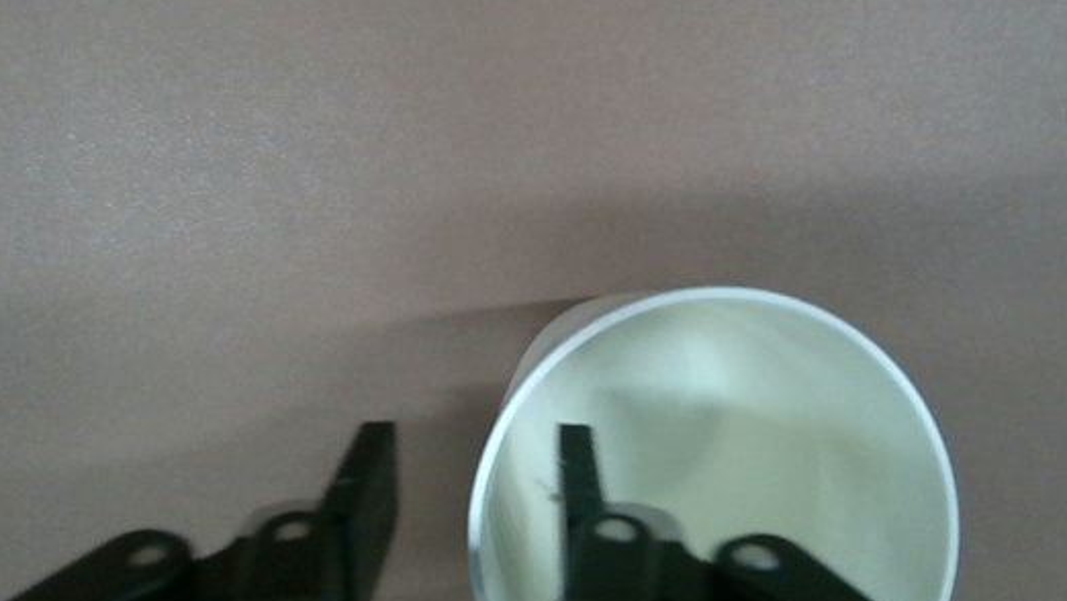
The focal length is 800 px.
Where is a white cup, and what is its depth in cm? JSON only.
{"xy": [747, 413], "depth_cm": 19.6}
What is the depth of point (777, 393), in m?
0.183
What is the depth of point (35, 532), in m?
0.197
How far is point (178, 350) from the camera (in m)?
0.199
